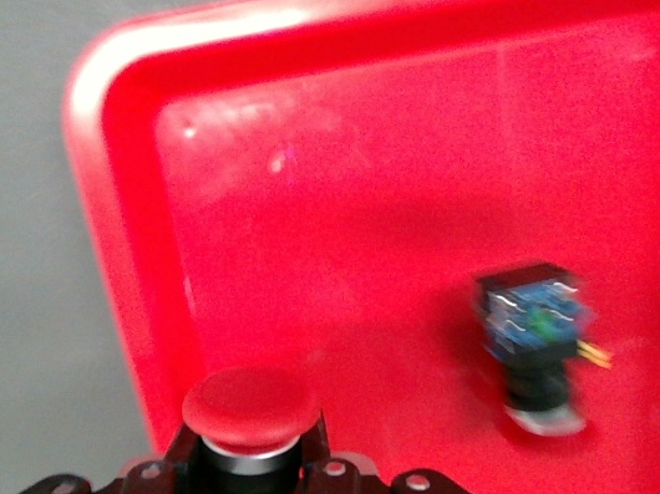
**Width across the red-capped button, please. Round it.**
Around 4 cm, I'd say.

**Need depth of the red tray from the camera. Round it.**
That's 21 cm.

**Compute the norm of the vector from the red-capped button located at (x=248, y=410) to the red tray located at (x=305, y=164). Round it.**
It's about 11 cm.

